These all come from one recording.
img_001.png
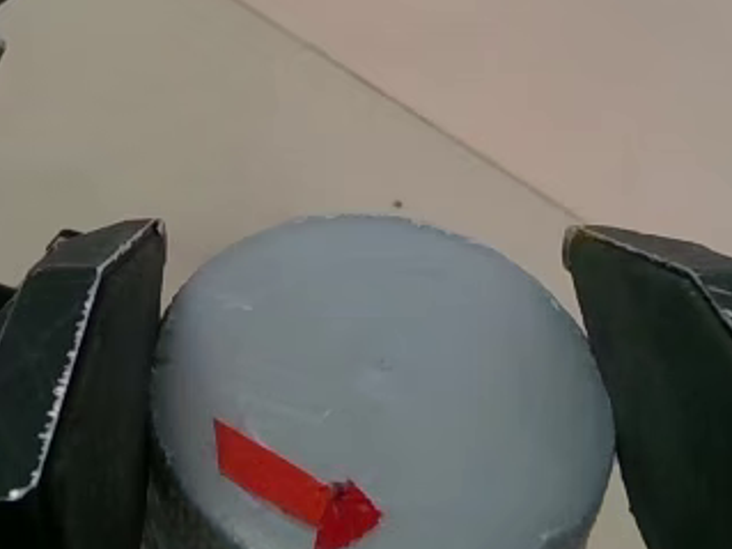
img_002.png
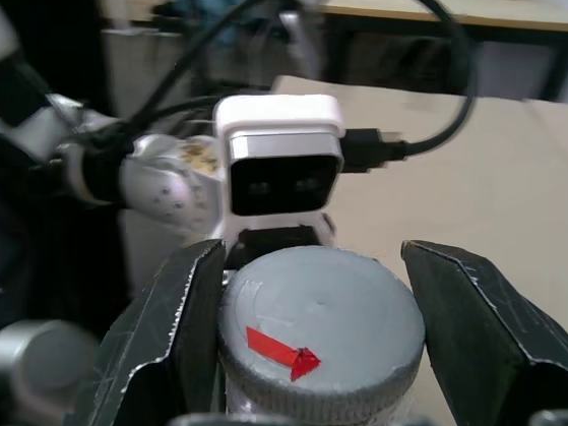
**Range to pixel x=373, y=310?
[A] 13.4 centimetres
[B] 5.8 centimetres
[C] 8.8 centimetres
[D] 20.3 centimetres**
[C] 8.8 centimetres

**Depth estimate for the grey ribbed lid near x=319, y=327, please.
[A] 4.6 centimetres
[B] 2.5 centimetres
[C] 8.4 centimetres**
[C] 8.4 centimetres

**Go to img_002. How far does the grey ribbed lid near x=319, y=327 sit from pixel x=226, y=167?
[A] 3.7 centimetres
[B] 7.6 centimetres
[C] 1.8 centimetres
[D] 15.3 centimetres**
[B] 7.6 centimetres

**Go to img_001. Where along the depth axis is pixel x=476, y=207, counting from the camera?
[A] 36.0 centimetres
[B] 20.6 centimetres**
[A] 36.0 centimetres

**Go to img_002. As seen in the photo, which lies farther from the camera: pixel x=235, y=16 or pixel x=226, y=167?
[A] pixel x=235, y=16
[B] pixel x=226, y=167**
[A] pixel x=235, y=16

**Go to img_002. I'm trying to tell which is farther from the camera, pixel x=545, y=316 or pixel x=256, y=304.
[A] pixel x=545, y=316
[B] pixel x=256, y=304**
[B] pixel x=256, y=304

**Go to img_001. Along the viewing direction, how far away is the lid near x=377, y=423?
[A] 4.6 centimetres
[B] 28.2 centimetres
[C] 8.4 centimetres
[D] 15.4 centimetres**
[C] 8.4 centimetres

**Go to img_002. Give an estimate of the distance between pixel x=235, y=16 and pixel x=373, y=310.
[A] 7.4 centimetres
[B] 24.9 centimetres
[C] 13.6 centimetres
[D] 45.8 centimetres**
[C] 13.6 centimetres

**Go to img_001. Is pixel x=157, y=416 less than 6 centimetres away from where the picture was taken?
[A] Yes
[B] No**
[B] No

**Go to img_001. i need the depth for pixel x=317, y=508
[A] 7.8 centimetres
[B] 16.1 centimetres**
[A] 7.8 centimetres

